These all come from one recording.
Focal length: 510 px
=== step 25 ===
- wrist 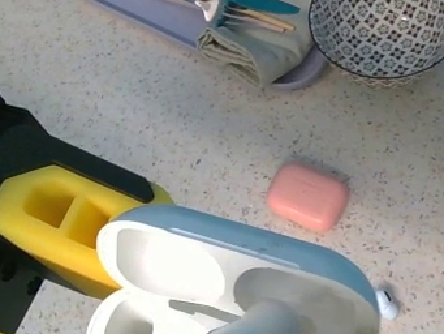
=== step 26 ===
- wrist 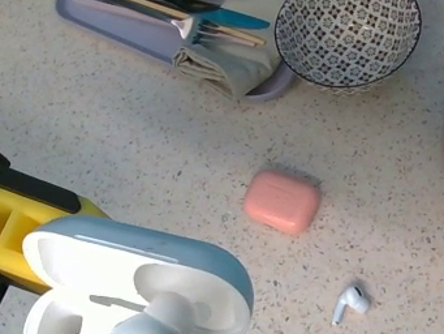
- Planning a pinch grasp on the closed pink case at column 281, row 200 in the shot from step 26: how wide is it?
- 5.8 cm
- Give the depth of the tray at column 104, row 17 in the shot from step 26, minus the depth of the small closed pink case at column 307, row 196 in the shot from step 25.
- 16.8 cm
